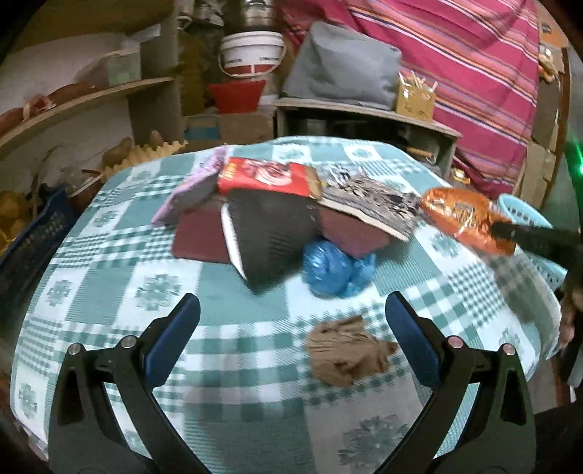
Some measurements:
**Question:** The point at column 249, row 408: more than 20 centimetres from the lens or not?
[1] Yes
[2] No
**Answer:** 2

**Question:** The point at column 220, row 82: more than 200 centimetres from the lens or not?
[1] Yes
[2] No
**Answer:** 2

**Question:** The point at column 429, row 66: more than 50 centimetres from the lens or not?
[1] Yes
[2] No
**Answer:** 1

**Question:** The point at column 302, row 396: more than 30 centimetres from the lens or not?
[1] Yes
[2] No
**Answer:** 2

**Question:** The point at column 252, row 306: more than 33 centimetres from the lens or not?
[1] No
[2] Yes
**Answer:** 1

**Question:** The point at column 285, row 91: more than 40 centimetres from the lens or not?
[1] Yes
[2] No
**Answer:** 1

